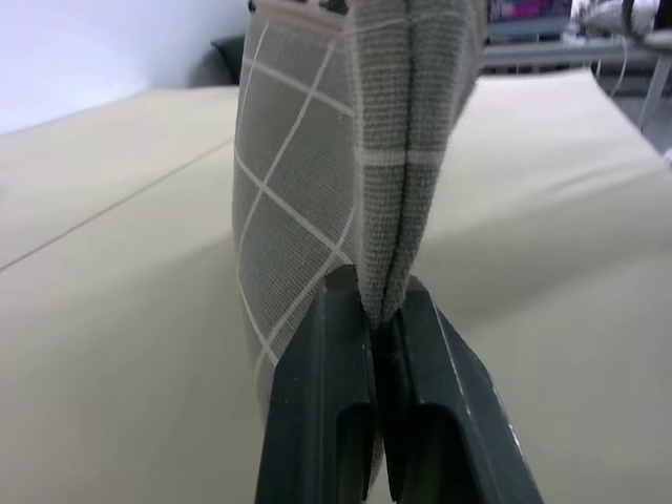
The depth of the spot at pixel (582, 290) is 18.1 centimetres.
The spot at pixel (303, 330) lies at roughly 6.7 centimetres from the camera.
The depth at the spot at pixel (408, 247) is 6.6 centimetres.
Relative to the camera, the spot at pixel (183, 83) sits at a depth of 86.1 centimetres.
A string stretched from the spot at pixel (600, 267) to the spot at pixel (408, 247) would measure 17.0 centimetres.
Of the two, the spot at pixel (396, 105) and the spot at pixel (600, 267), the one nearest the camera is the spot at pixel (396, 105).
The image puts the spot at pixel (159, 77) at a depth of 81.2 centimetres.
